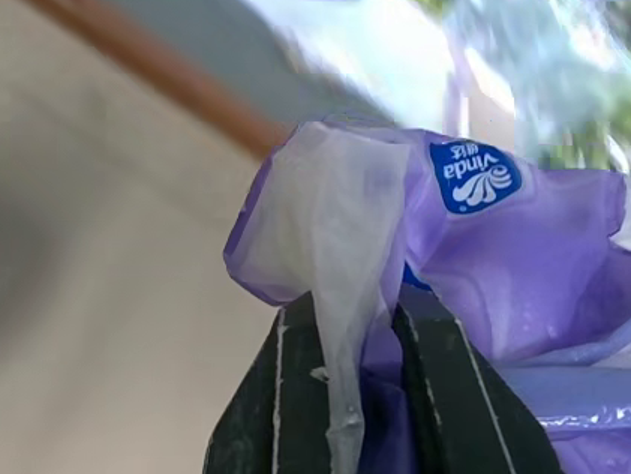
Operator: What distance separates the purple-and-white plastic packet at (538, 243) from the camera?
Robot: Estimated at 0.125 meters.
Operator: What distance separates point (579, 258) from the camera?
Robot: Estimated at 0.129 meters.
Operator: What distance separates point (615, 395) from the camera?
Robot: Estimated at 0.101 meters.
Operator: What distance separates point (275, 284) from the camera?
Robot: Estimated at 0.106 meters.
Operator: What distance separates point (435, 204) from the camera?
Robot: Estimated at 0.118 meters.
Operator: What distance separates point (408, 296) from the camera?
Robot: Estimated at 0.083 meters.
